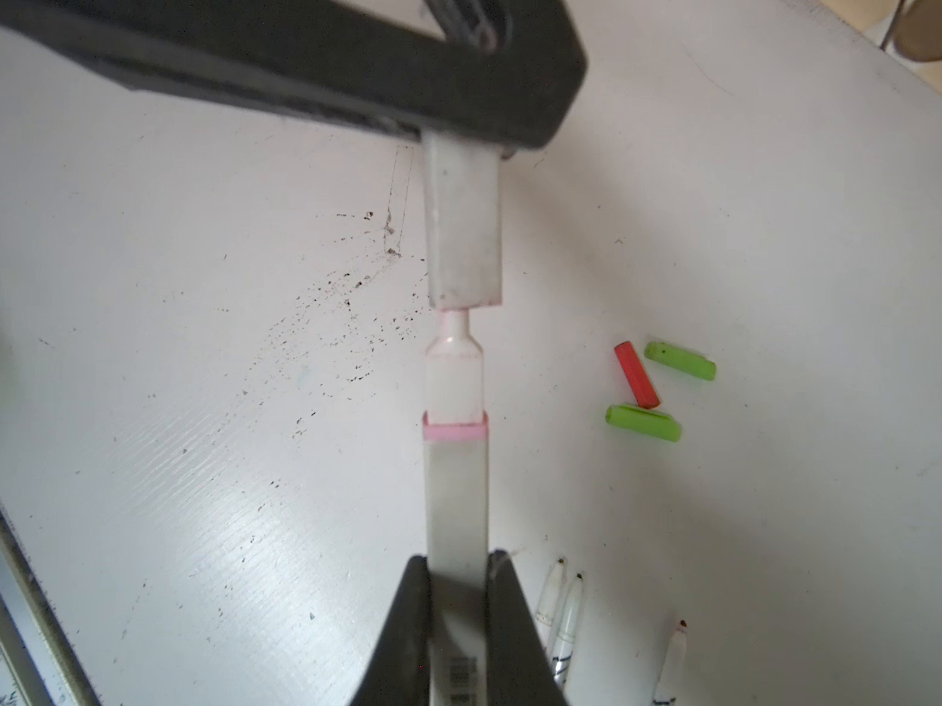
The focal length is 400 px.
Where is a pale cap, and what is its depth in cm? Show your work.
Pixel: (465, 237)
Edge pixels: (426, 222), (500, 219)
Size in the image = sqrt((500 - 426)^2 + (222 - 219)^2) = 74 px
Physical size ≈ 1.3 cm
Depth = focal length * physical size / size in the image = 400 * 1.3 / 74 = 7.0 cm
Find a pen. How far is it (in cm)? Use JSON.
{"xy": [456, 485], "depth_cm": 8.1}
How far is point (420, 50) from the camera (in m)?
0.057
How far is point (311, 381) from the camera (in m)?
0.248
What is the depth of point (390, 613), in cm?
7.6
